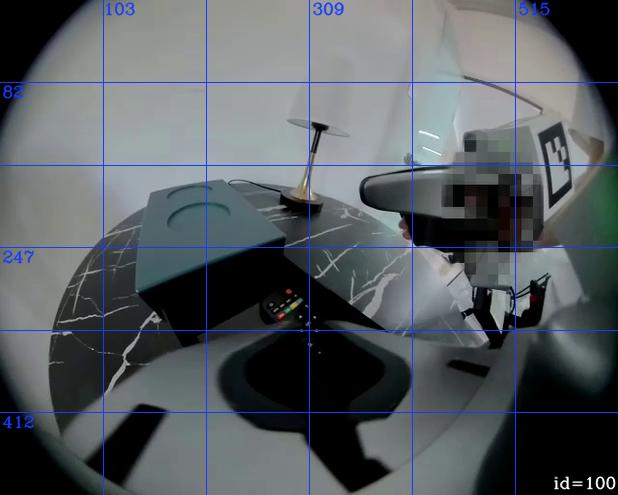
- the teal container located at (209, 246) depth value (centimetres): 12.1
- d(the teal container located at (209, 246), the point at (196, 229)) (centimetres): 3.7
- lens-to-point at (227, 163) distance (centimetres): 40.5
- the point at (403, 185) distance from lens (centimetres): 8.7
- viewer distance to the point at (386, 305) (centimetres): 19.7
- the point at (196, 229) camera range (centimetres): 13.5
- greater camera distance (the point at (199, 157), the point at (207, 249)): point at (199, 157)
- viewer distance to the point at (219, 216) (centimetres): 16.5
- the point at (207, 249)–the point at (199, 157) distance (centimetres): 43.2
